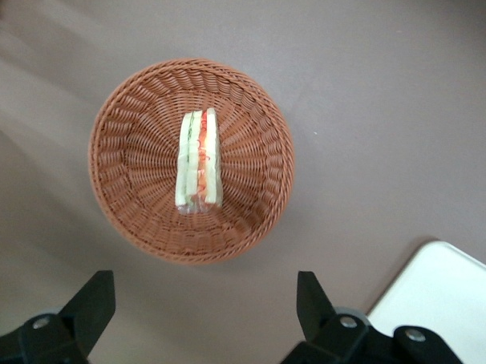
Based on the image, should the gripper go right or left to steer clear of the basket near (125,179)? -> right
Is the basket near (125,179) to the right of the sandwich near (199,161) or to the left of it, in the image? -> left
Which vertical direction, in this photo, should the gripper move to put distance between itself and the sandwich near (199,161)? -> down
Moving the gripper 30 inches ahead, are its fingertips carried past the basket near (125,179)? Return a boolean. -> true
